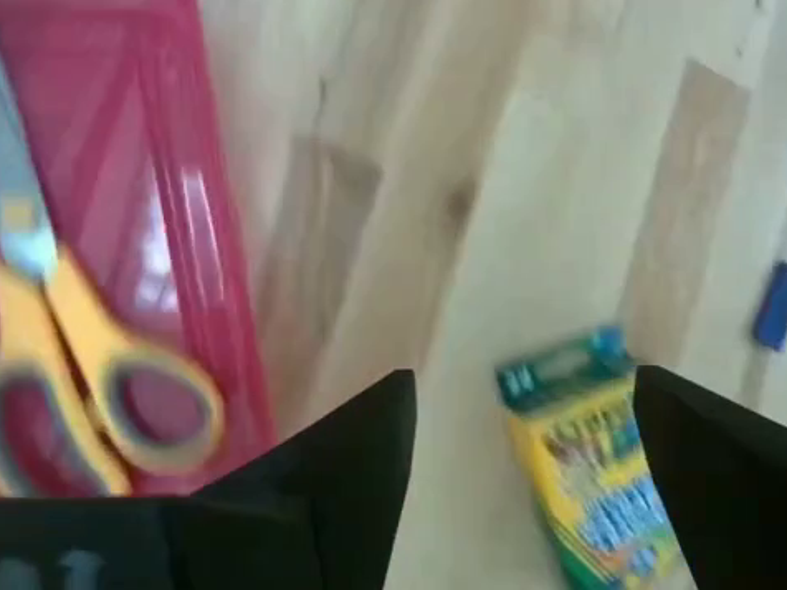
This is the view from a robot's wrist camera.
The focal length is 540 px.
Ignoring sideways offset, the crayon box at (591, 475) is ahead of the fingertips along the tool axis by 3.9 inches.
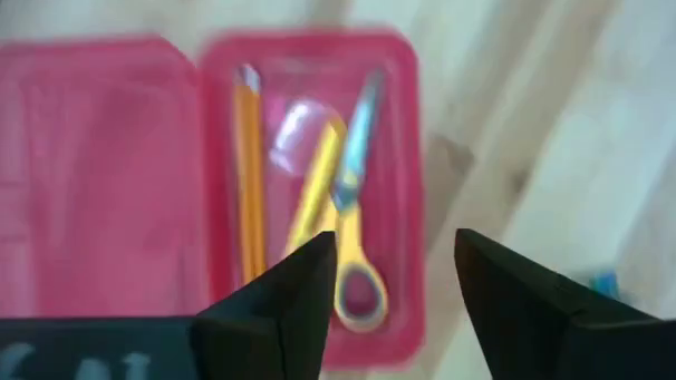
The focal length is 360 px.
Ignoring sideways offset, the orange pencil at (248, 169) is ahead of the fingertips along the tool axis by 5.8 inches.
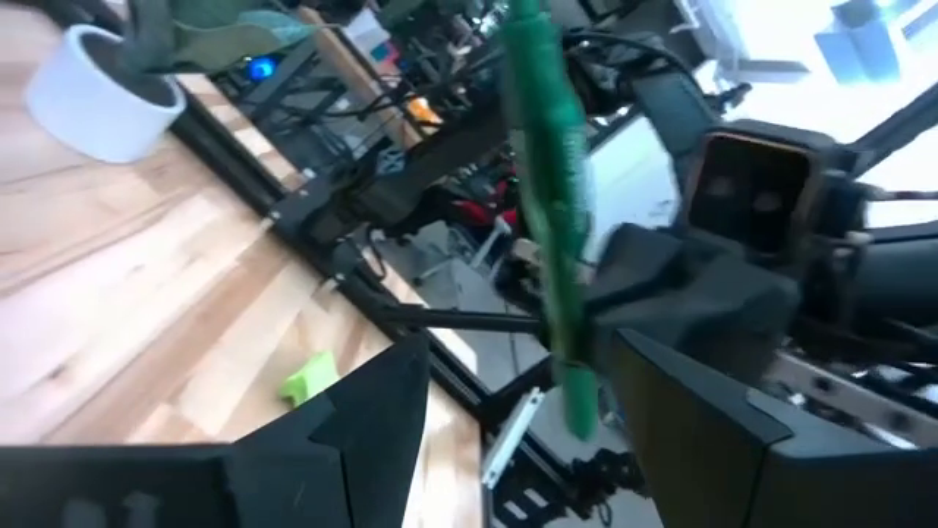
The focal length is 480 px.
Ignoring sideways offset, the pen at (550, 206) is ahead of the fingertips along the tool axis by 0.5 inches.
